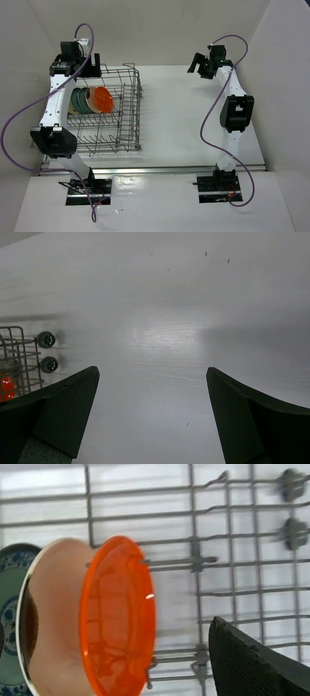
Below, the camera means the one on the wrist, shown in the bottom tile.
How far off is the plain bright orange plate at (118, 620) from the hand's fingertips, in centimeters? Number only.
19.7

